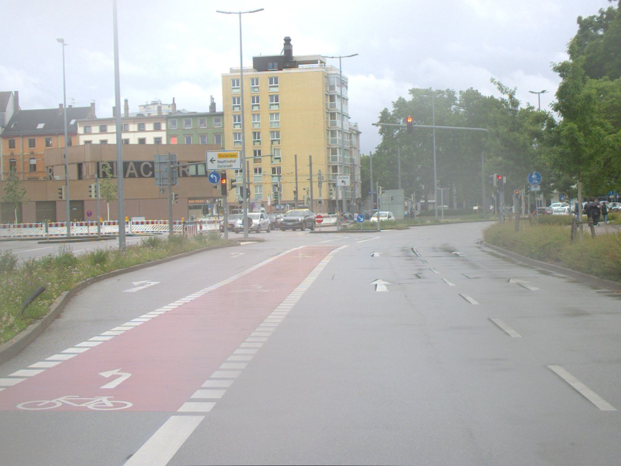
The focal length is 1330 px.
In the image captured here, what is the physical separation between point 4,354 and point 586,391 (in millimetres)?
5849

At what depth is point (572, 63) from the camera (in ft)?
117

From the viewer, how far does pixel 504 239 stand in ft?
179

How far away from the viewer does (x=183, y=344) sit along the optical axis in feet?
51.3

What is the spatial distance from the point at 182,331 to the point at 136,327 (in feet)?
2.77

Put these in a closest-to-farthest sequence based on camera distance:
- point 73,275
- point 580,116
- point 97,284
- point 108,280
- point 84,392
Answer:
point 84,392 < point 73,275 < point 97,284 < point 108,280 < point 580,116

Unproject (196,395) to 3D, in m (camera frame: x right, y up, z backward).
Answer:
(-0.96, -1.36, -11.21)

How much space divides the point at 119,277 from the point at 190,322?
13467 mm

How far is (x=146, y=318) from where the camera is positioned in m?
19.5

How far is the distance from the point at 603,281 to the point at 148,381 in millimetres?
18322

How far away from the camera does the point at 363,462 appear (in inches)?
323

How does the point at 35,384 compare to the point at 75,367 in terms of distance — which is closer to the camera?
the point at 35,384

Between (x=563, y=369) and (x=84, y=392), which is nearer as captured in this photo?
(x=84, y=392)

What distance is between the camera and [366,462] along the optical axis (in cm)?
823

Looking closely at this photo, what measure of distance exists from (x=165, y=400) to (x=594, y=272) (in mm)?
21099

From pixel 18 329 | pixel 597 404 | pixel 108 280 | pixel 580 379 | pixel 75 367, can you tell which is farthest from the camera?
pixel 108 280

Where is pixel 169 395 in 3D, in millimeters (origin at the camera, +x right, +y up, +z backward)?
(-1191, -1359, -11187)

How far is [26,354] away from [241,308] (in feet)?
24.1

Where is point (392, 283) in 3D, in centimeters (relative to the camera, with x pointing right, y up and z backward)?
(180, -110, -2910)

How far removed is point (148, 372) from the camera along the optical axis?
13.0 meters

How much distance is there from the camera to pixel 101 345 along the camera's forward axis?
1547 cm

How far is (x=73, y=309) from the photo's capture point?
68.1 feet
